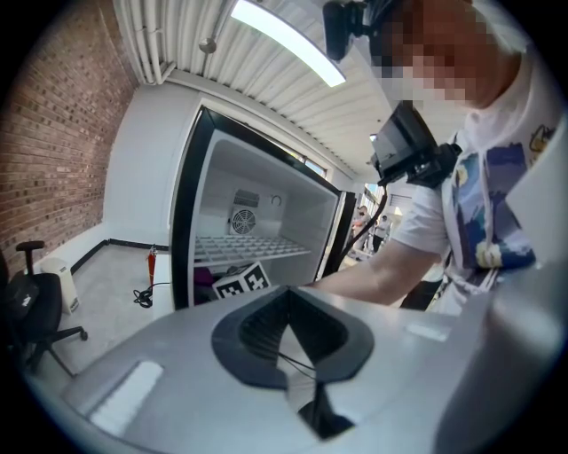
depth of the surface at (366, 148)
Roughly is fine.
233 centimetres
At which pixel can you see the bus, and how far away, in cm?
This photo doesn't show any bus.
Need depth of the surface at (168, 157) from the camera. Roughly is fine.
143 centimetres
